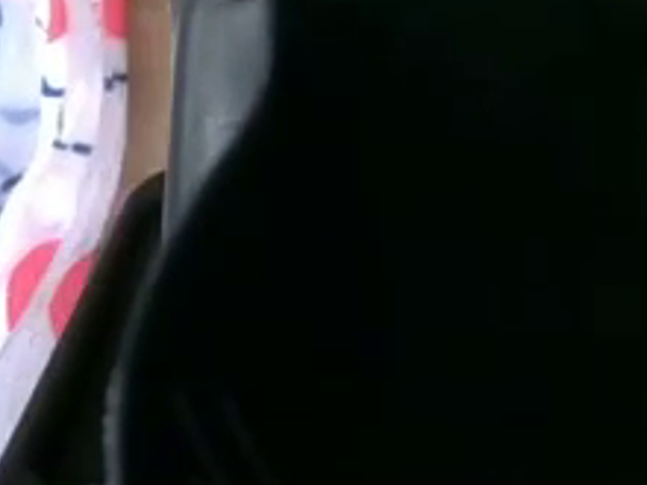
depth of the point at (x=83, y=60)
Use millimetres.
That's 190 millimetres.
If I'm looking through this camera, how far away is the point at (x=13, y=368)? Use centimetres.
It's roughly 20.7 centimetres from the lens.
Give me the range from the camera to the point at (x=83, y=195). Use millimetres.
Its depth is about 197 millimetres.
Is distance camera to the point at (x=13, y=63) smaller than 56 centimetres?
Yep
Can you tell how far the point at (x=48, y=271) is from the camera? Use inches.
It's about 7.6 inches away.
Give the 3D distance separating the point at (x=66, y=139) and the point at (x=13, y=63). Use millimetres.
That's roughly 88 millimetres.
